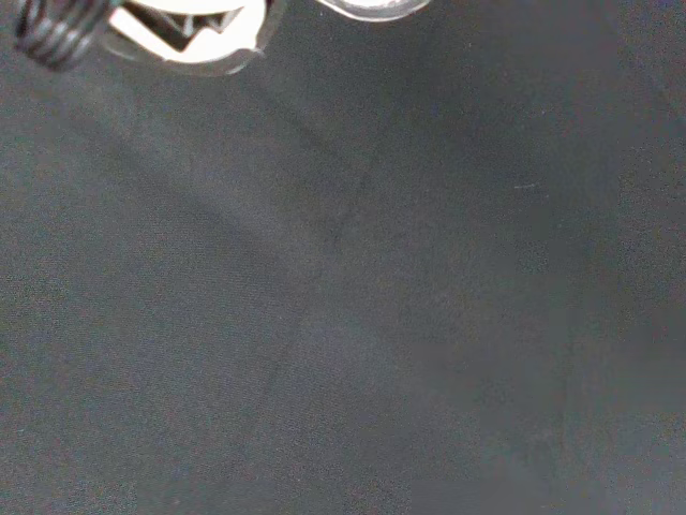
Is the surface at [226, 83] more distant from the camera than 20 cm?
yes
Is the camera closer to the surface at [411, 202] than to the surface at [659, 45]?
yes
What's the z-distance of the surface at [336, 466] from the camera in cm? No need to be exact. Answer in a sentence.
Its depth is about 34 cm.
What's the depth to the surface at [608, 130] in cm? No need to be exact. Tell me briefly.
Roughly 58 cm.
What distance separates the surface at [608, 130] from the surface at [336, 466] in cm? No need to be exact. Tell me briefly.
Around 40 cm.
